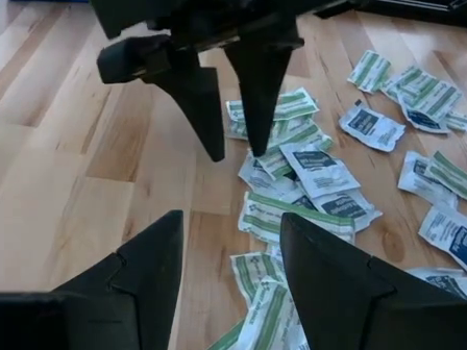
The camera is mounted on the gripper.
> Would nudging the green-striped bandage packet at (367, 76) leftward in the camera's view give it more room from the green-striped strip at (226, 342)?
no
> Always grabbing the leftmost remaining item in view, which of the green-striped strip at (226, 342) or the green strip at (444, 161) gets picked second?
the green strip
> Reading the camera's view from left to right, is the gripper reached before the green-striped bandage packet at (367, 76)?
yes
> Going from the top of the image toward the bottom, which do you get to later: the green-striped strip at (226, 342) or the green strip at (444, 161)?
the green-striped strip
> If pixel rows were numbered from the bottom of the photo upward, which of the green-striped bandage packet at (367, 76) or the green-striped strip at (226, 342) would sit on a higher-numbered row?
the green-striped bandage packet
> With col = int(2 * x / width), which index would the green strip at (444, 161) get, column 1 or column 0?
column 1
